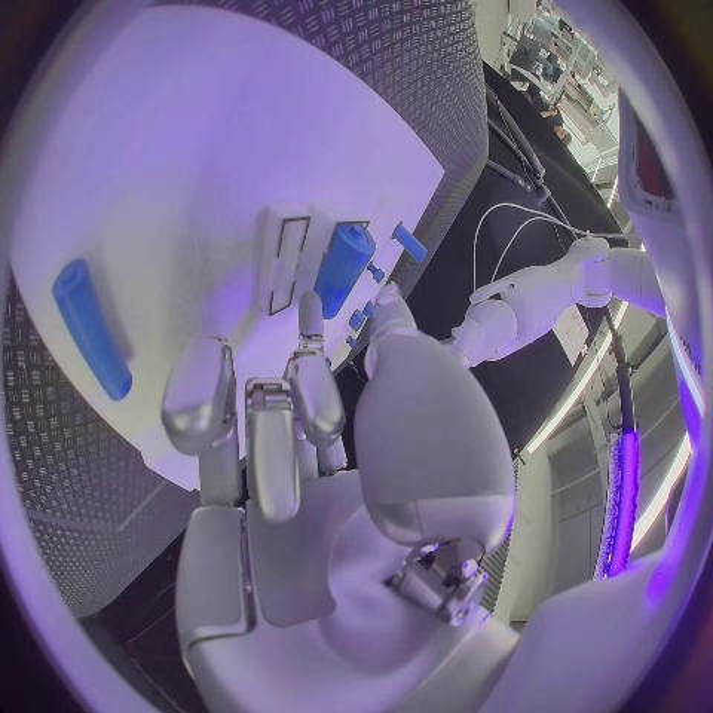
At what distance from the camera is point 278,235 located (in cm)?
9.1

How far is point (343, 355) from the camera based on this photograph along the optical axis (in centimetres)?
44.8

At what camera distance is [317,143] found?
0.262 feet

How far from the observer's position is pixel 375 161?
12.1 centimetres

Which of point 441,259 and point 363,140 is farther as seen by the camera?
point 441,259

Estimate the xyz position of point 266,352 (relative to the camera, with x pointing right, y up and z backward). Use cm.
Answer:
(-7.4, 0.2, -17.0)

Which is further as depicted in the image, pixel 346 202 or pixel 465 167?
pixel 465 167

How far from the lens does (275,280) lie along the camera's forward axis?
11.0cm

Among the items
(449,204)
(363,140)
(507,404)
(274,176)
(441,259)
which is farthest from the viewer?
(507,404)

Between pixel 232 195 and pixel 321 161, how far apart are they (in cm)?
5.2

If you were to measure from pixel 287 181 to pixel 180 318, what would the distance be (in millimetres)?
77

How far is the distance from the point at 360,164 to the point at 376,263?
0.457ft

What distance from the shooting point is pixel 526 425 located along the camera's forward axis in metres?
0.86

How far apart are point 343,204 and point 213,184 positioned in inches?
3.68

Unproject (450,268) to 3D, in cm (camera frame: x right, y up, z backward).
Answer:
(39.1, 27.2, -69.0)

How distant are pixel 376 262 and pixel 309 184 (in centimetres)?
16.0

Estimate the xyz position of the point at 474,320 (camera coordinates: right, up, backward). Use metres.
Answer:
(0.203, 0.047, -0.287)

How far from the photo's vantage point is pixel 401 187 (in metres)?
0.17

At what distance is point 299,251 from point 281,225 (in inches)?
0.90

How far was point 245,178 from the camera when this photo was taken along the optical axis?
0.07 m

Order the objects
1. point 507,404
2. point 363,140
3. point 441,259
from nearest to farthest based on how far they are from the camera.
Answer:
point 363,140, point 441,259, point 507,404

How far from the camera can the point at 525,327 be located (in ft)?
0.85
